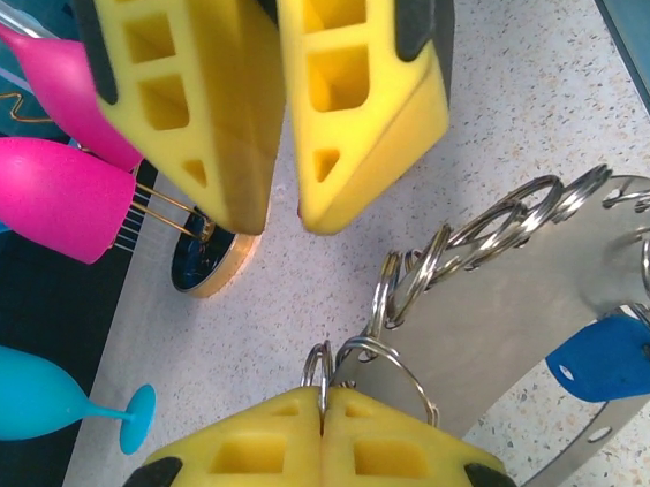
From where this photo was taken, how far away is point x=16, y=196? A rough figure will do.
31 cm

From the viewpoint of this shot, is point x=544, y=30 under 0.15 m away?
nope

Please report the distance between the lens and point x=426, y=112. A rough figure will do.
8 cm

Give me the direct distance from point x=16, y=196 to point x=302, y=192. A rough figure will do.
31 cm

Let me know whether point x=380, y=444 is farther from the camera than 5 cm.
yep

